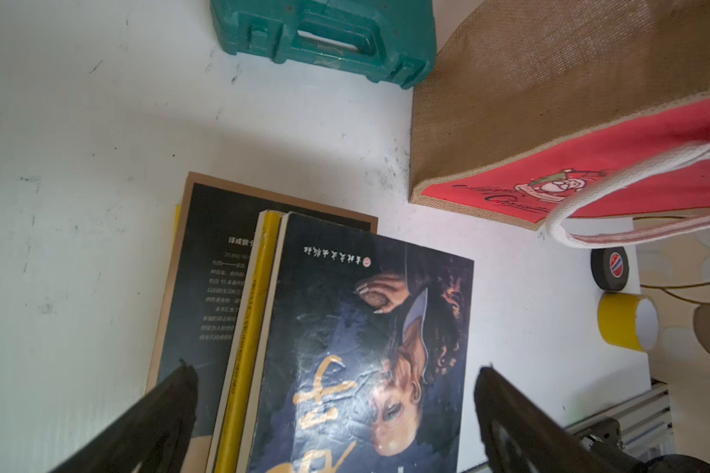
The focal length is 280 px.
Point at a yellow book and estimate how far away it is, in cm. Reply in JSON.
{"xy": [224, 451], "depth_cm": 15.0}
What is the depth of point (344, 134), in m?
0.33
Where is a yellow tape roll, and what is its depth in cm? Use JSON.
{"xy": [627, 312], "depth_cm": 46.8}
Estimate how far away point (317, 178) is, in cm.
31.2
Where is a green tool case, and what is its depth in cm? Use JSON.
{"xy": [352, 22], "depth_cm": 29.8}
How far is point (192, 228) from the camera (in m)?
0.17
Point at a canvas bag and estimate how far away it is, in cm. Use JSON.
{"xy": [573, 114], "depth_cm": 21.2}
